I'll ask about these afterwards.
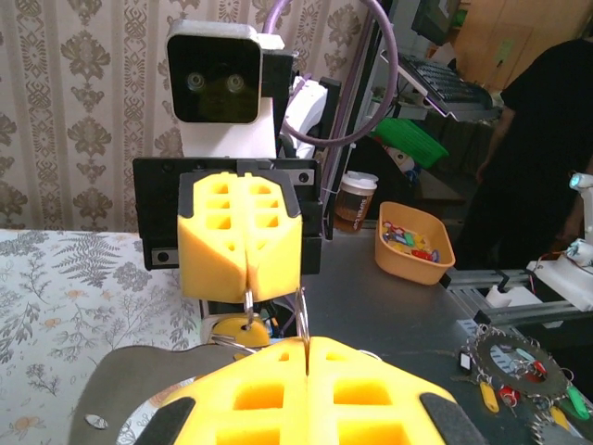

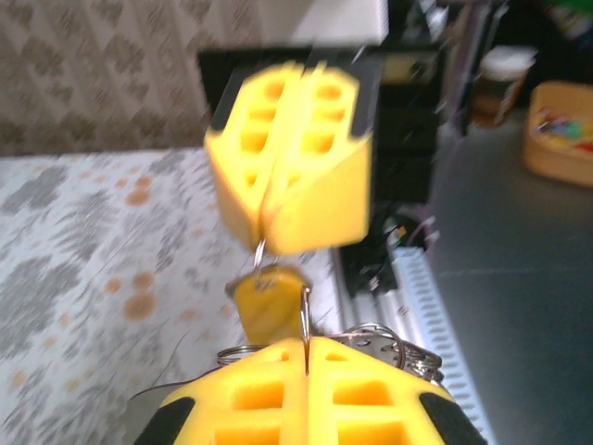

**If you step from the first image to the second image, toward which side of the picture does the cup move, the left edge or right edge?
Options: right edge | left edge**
right edge

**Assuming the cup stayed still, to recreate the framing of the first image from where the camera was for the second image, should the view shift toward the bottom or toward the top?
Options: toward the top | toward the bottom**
toward the top

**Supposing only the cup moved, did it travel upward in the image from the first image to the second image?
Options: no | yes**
yes

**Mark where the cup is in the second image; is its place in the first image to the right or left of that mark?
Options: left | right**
left

